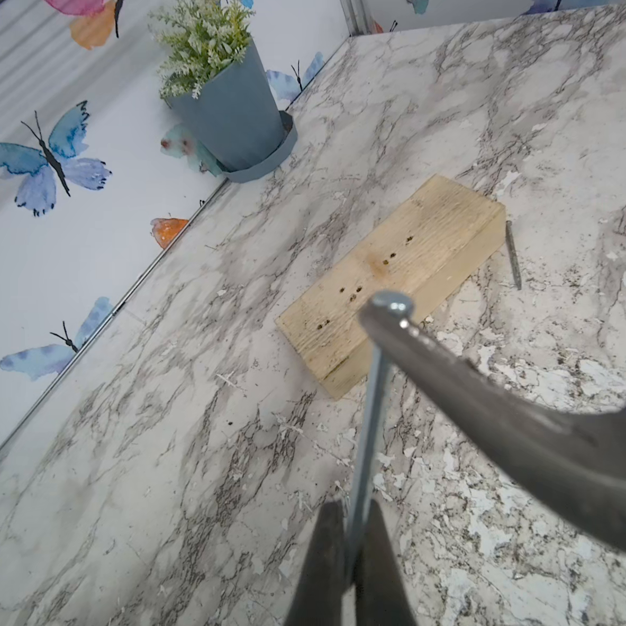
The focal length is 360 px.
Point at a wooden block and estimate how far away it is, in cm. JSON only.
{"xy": [422, 252], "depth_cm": 29.7}
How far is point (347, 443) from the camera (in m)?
0.280
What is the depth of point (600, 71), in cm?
38.4
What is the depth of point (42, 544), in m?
0.335
